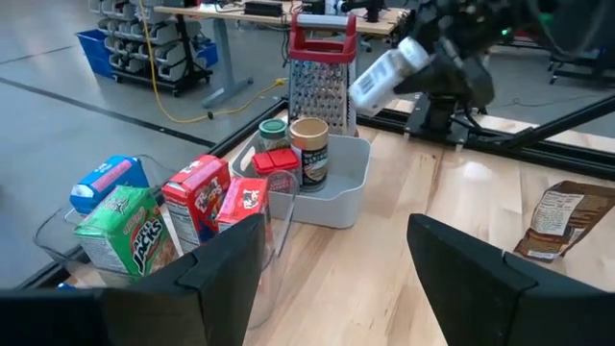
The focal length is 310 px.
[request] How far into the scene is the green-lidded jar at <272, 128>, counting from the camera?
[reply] About 487 millimetres.
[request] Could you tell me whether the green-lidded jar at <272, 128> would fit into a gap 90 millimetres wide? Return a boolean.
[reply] true
